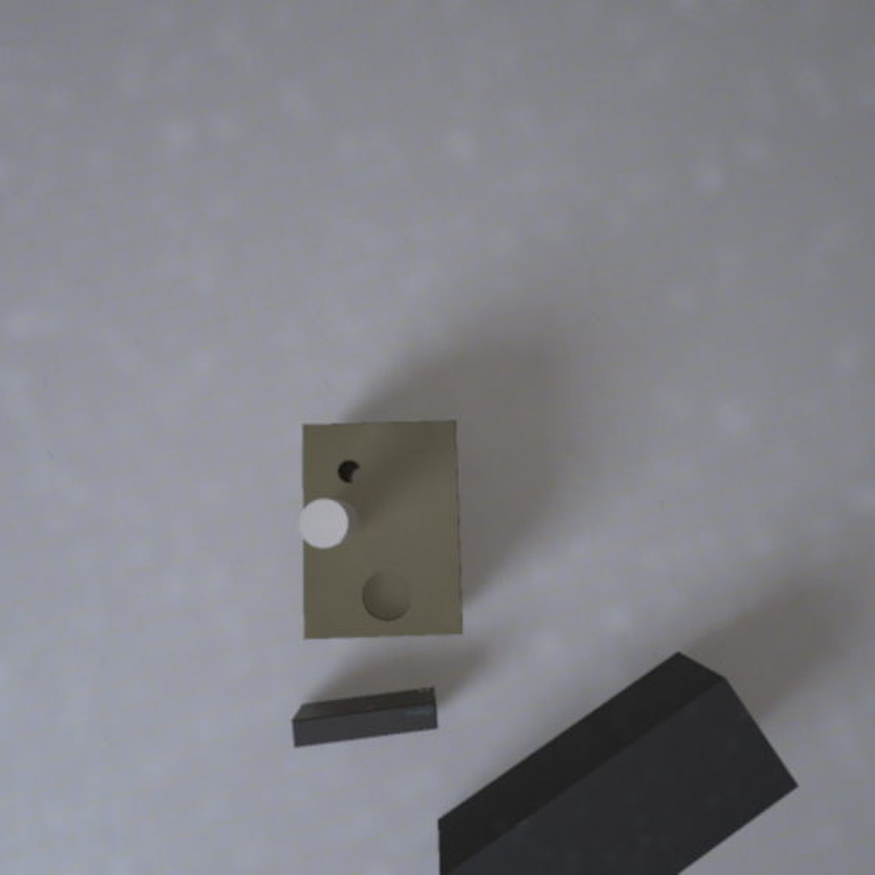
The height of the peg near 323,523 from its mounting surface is 4.0 cm.
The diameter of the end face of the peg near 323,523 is 1.9 cm.
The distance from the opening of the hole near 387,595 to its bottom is 0.5 cm.
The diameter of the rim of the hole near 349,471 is 1.1 cm.
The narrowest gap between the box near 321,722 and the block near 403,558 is 3.6 cm.
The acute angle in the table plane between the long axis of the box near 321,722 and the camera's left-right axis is 7 deg.
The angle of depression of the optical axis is 84 deg.
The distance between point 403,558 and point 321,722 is 9.3 cm.
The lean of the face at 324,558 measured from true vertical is 90 deg.
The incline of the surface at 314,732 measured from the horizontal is 0 deg.
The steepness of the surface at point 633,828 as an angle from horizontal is 0 deg.
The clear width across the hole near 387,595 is 2.2 cm.
